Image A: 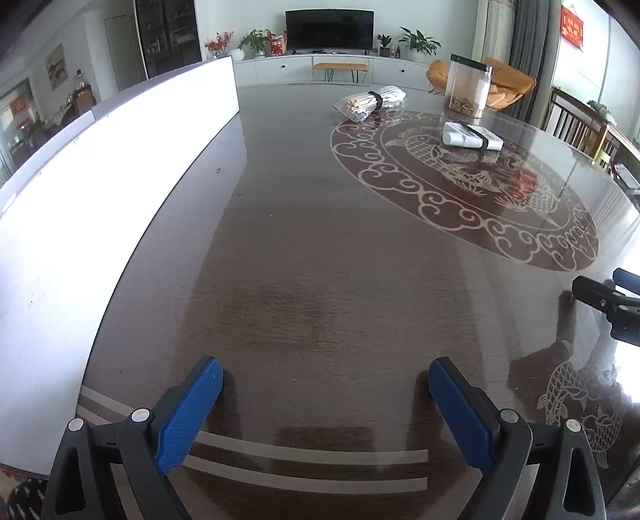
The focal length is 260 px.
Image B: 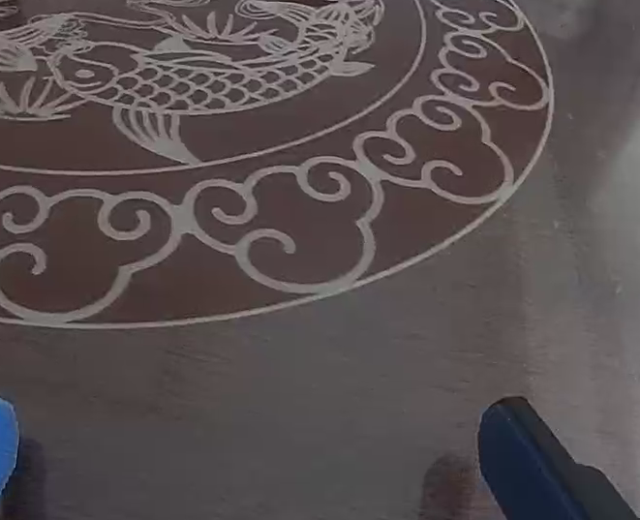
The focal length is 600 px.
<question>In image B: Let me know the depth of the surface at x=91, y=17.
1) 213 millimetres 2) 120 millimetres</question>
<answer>1</answer>
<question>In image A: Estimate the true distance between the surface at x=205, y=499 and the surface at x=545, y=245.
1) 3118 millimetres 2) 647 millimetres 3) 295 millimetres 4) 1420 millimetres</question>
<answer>3</answer>
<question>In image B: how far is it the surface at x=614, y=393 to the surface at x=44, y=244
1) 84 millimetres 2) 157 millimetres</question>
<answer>2</answer>
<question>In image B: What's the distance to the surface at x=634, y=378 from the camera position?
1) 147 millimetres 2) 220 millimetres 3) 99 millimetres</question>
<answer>1</answer>
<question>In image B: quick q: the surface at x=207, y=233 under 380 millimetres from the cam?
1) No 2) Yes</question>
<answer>2</answer>
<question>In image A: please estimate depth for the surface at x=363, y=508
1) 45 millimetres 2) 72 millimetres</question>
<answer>2</answer>
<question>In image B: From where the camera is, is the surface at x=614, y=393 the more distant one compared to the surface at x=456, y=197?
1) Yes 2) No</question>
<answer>2</answer>
